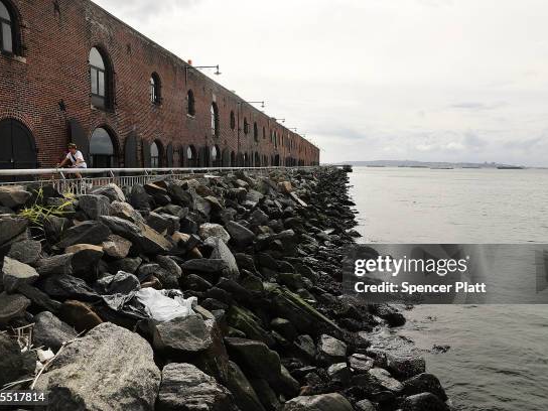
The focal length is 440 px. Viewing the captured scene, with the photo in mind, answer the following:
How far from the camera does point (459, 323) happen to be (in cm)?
1013

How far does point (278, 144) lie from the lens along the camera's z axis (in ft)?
189

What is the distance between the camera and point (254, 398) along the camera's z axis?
4774mm

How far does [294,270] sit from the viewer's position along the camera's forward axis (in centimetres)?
1061

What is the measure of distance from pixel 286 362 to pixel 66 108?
12597 mm

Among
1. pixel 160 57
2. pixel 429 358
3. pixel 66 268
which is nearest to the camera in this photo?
pixel 66 268

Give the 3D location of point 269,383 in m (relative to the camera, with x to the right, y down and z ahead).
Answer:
(-0.06, 2.24, 5.50)

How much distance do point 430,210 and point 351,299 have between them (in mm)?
31267

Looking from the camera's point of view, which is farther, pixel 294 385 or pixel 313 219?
pixel 313 219

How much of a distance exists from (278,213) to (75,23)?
9.70 m

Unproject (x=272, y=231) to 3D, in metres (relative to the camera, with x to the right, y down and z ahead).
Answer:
(-0.04, 0.74, 12.67)

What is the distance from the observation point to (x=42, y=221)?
641cm

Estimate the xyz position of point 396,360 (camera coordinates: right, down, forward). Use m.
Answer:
(2.01, 2.54, 7.13)

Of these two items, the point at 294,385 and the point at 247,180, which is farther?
the point at 247,180

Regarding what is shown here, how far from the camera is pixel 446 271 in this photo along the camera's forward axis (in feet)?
52.5

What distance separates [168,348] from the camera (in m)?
4.52

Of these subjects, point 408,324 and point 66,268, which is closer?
point 66,268

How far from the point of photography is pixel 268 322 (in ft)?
23.9

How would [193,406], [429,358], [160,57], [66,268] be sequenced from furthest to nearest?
[160,57] → [429,358] → [66,268] → [193,406]

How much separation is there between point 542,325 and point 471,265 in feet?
22.8

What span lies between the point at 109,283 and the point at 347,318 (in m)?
5.18

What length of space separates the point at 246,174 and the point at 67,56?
345 inches

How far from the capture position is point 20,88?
1313 centimetres
